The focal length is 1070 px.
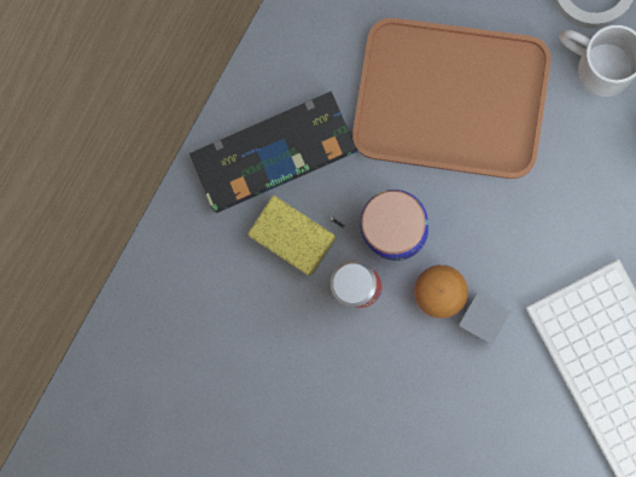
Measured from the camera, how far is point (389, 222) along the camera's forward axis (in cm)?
126.1

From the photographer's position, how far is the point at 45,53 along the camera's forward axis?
231.1cm

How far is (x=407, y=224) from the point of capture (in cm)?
125.9

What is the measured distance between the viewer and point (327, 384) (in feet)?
4.439

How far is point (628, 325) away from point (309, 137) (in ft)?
1.508

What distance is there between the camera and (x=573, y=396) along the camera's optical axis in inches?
51.40

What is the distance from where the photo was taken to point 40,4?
232.0cm

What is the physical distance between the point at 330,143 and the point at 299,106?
0.199 ft

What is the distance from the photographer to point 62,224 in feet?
7.474

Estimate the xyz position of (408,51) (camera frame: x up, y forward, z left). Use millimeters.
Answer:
(240, 1370, -116)

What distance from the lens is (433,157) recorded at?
4.450ft

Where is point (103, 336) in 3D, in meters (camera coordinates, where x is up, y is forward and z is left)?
(-0.126, 1.390, 0.277)

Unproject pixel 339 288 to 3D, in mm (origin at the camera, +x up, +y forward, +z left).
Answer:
(-57, 1226, -25)

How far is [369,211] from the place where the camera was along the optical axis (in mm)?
1265
